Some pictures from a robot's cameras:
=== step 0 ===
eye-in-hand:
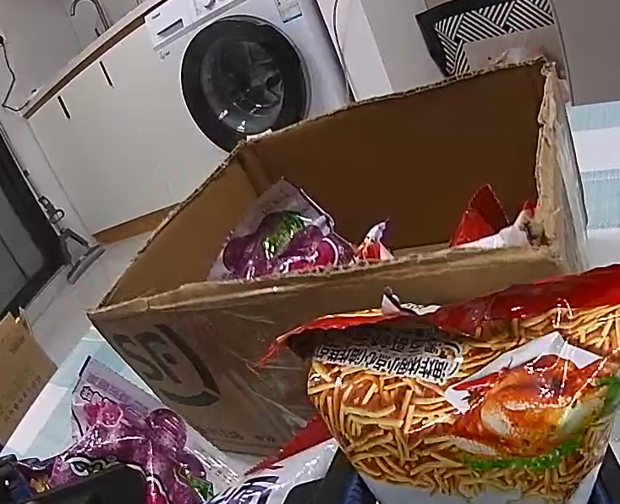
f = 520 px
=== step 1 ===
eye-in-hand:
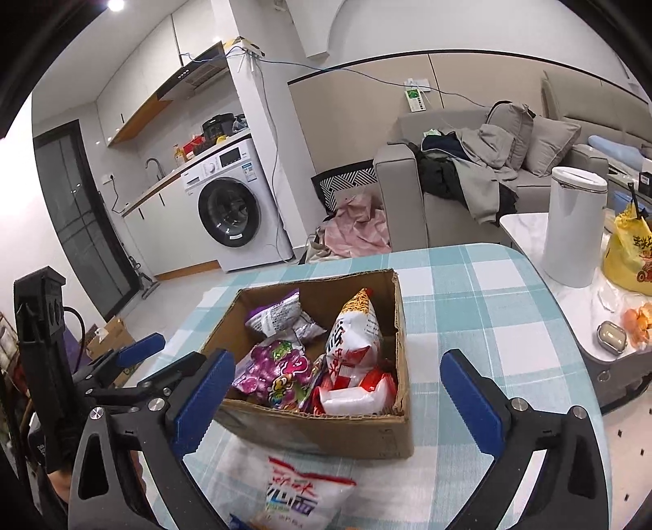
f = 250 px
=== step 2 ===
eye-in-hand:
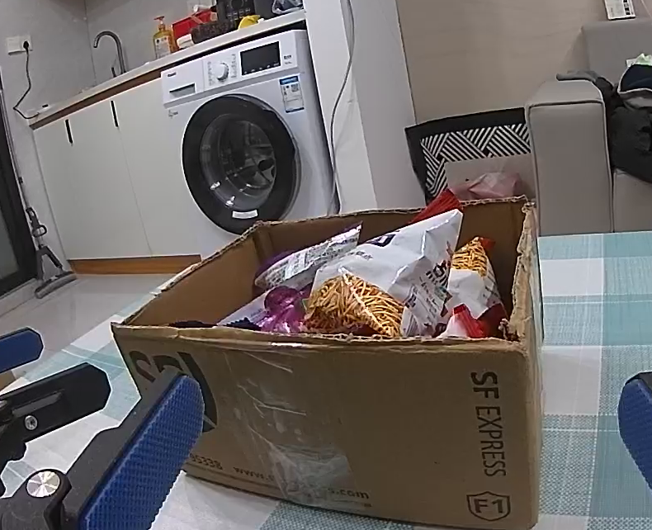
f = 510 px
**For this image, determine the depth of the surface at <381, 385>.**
0.18 m

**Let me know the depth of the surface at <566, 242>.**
0.49 m

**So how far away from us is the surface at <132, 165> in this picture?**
2.19 m

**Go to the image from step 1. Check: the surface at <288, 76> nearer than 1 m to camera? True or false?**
false

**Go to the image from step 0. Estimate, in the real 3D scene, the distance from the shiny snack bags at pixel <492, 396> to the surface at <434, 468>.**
0.02 m

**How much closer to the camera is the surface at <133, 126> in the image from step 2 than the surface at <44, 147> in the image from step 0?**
0.47 m

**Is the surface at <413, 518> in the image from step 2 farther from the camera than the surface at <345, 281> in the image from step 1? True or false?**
false

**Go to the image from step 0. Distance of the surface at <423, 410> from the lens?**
0.08 m

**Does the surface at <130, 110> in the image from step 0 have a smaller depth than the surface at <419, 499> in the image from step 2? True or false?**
false

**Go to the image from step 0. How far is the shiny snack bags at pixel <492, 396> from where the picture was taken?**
0.08 m

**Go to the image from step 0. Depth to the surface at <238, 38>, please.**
1.66 m

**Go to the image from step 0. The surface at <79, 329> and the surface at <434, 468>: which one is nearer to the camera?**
the surface at <434, 468>

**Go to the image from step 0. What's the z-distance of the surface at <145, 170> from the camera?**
2.32 m

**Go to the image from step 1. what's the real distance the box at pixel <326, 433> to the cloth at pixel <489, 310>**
0.28 m

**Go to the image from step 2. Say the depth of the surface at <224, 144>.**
1.89 m

